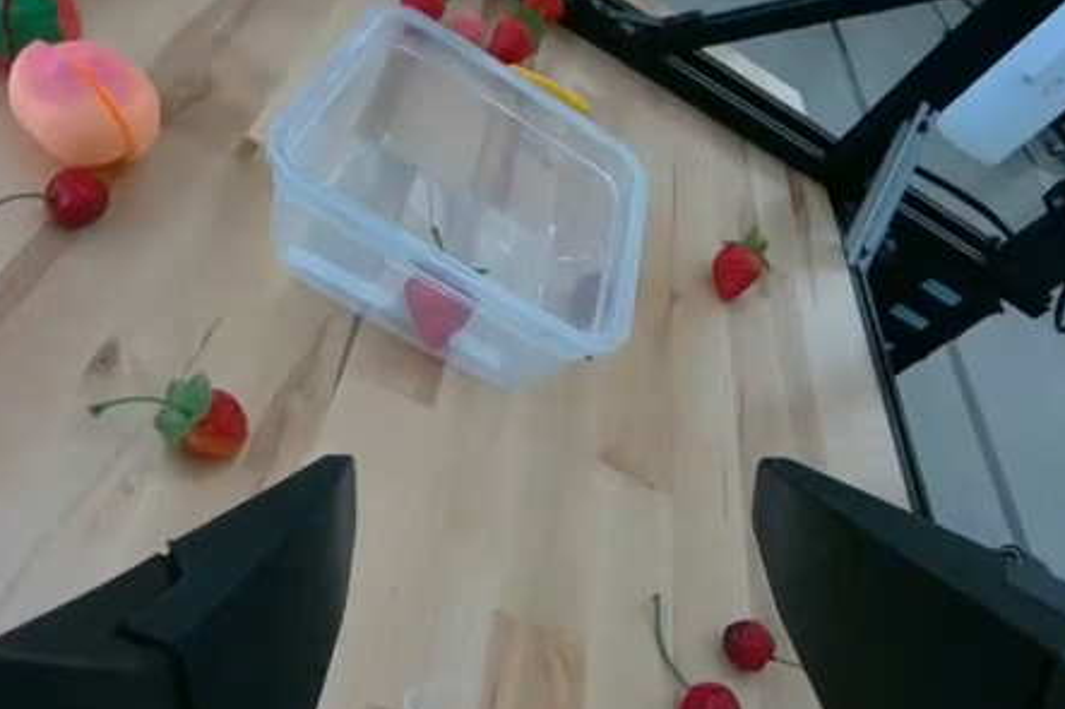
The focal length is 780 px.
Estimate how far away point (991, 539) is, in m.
1.988
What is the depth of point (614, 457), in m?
0.388
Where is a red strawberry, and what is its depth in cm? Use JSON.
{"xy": [739, 263], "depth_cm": 51.2}
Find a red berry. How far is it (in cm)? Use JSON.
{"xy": [707, 707], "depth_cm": 30.9}
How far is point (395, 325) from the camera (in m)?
0.357
